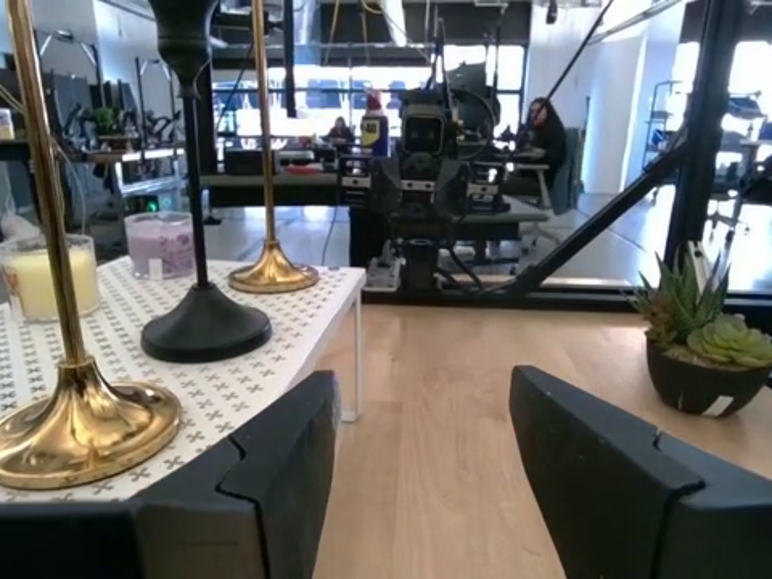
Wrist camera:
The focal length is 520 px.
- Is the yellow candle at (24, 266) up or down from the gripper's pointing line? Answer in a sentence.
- For pointing at the yellow candle at (24, 266), the required vertical shift in the gripper frame is down.
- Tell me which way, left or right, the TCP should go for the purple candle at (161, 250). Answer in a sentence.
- I'd say left.
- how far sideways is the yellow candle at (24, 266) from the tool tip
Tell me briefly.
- Best guess: 8.3 inches to the left.
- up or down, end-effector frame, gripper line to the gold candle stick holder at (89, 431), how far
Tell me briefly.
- 2.0 inches down.
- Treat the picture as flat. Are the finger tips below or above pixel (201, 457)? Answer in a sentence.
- The finger tips appear above pixel (201, 457) in the picture.
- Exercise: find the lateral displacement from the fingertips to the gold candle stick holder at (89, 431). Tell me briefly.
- From here, 4.3 inches to the left.
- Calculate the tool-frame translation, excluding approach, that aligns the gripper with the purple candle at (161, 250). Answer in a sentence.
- Move 6.6 inches to the left and 1.8 inches down.
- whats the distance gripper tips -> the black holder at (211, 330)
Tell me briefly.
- Roughly 7.1 inches.
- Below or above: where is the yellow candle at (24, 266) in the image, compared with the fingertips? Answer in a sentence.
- In the image, the yellow candle at (24, 266) is above the fingertips.
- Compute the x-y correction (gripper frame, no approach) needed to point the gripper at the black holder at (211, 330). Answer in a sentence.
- To center the black holder at (211, 330) on the tool axis, the gripper moves 3.6 inches to the left and 2.1 inches down.
